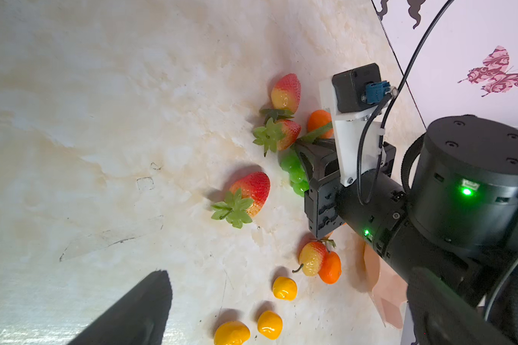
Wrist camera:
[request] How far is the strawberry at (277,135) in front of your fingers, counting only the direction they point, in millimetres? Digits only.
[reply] 189
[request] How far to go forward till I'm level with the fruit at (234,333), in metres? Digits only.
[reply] 0.086
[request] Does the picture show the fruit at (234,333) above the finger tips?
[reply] no
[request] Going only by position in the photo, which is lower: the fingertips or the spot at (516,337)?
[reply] the spot at (516,337)
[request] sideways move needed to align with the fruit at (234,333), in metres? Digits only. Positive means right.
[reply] -0.052
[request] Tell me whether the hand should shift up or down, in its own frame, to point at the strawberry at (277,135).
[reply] down
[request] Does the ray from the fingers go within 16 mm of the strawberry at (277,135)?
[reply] no
